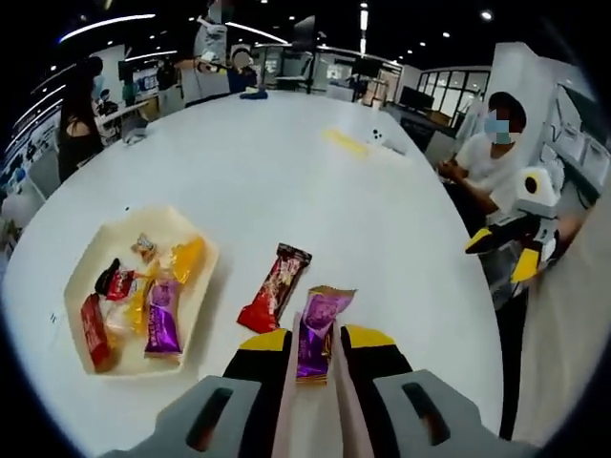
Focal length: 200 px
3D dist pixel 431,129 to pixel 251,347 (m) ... 3.063
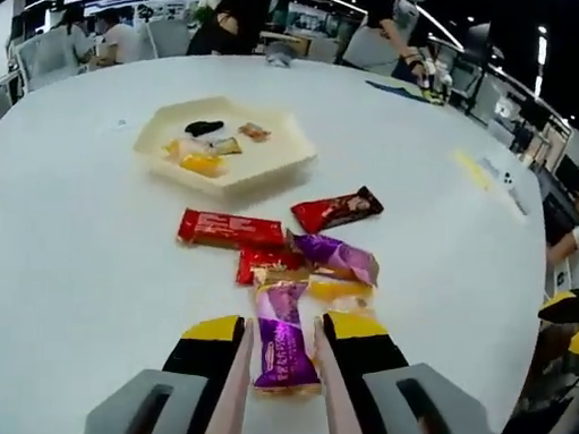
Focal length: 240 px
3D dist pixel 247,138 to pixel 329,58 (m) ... 4.538
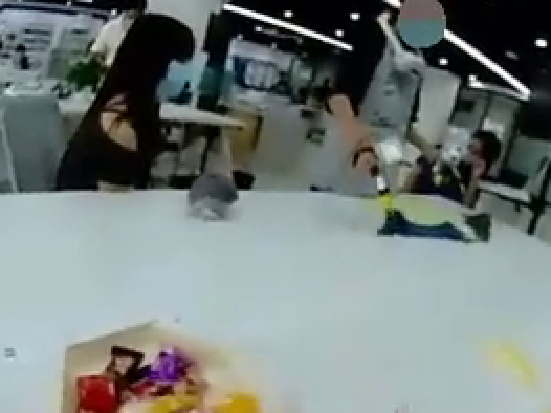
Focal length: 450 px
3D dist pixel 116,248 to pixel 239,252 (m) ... 0.235
